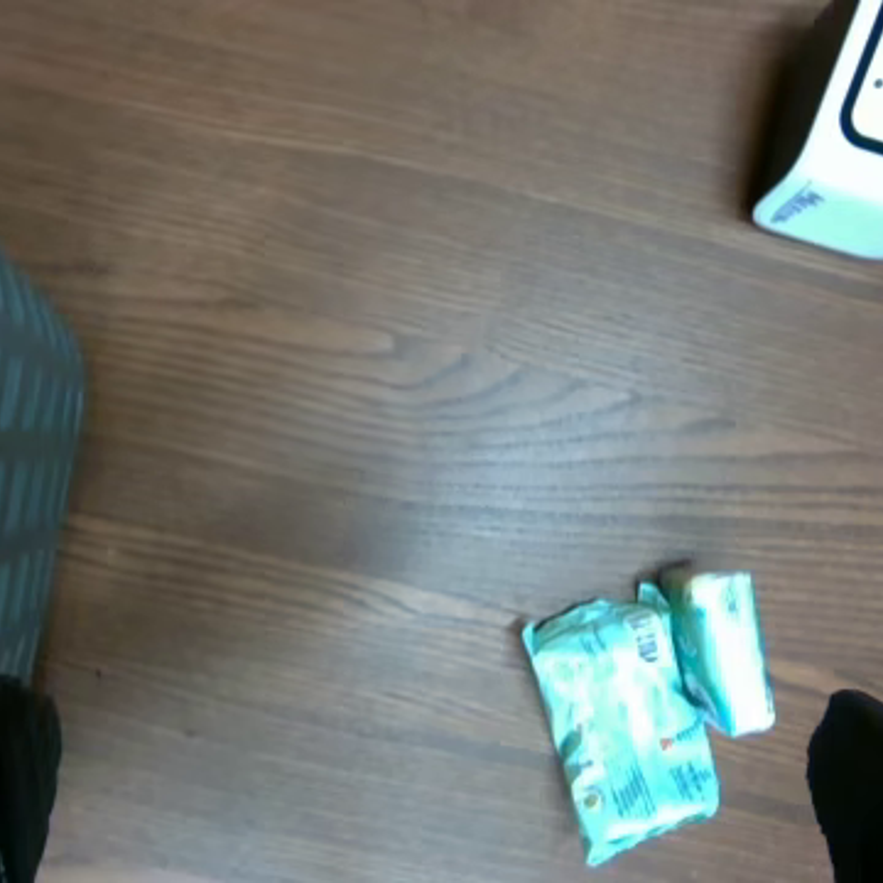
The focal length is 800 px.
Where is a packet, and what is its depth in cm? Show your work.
Pixel: (626, 724)
Edge pixels: (591, 602), (657, 833)
Size in the image = sqrt((657 - 591)**2 + (833 - 602)**2) = 240 px
Real size ~ 11.3 cm
Distance from the camera = focal length * real size / size in the image = 800 * 11.3 / 240 = 37.7 cm
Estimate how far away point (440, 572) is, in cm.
40.7
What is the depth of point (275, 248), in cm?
40.5
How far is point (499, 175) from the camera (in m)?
0.418
